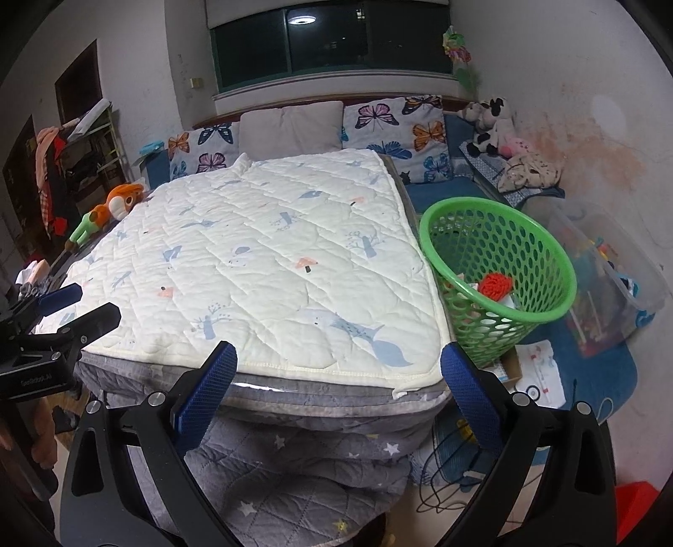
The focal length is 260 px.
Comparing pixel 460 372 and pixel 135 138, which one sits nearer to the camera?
pixel 460 372

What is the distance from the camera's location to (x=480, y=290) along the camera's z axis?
0.407 meters

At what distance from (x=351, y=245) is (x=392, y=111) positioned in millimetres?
1109

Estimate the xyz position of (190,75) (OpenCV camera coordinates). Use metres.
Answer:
(-1.113, -1.482, 1.288)

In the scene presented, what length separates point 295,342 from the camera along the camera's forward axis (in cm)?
24.2

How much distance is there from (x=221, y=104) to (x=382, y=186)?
6.863 feet

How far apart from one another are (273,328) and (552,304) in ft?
1.288

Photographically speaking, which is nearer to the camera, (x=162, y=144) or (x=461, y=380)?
(x=461, y=380)

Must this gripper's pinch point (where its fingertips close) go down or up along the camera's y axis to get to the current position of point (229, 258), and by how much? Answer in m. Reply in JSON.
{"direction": "up", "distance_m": 0.056}

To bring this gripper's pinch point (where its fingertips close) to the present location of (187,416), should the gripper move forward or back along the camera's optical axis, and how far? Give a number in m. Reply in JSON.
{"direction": "back", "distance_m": 0.067}

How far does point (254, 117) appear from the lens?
1193 mm

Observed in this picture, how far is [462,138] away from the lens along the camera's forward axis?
1.214m

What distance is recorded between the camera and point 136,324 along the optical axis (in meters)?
0.271

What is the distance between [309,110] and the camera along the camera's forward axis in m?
1.144

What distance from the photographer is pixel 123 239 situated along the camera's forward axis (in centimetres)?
47.7

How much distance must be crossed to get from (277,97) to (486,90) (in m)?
1.566

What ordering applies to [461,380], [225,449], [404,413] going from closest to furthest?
[461,380] < [404,413] < [225,449]

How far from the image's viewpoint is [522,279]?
0.412 metres

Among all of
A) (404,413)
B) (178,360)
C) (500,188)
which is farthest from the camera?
(500,188)

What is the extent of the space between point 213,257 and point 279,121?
111.8cm

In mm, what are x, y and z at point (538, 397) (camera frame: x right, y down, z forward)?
(438, 276, 389)

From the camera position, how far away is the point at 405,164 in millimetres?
1196

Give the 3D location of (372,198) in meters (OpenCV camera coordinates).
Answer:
(0.062, -0.131, 0.453)

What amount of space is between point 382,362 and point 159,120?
2.058 meters

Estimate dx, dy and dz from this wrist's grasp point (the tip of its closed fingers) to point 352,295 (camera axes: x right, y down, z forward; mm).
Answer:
(14, -10, 153)

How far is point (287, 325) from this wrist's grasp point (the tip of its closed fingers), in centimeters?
14.0

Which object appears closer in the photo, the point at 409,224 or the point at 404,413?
the point at 404,413
